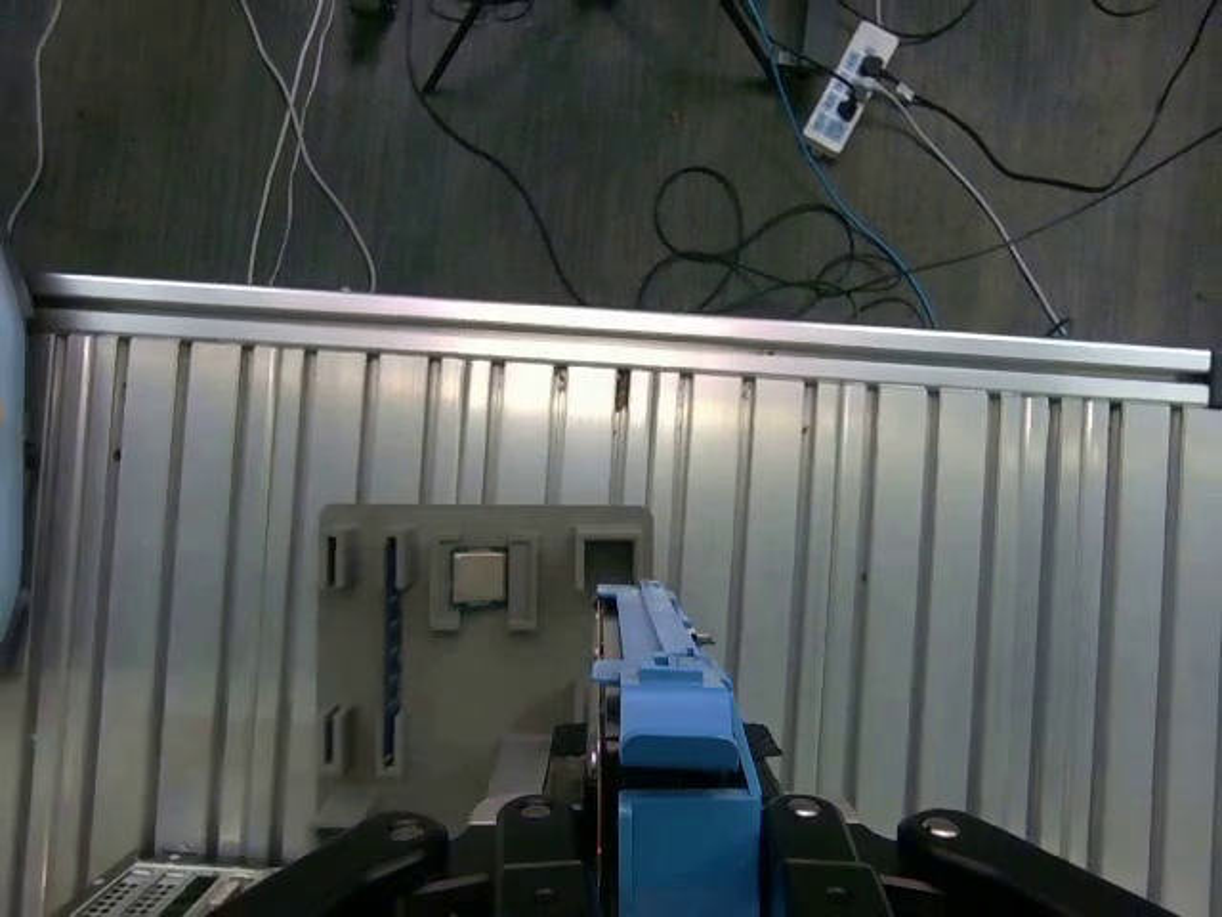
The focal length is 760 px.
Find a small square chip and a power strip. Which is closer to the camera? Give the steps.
Small square chip: pixel (478, 574), depth ~ 45.9 cm
Power strip: pixel (841, 86), depth ~ 131.8 cm
Depths: 45.9 < 131.8
Closer: small square chip
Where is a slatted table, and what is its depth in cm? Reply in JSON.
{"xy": [957, 574], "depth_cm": 48.1}
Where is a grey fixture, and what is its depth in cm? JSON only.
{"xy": [478, 652], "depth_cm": 46.6}
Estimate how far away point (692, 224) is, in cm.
134.0
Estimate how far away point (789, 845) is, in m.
0.10
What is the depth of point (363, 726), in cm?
46.1
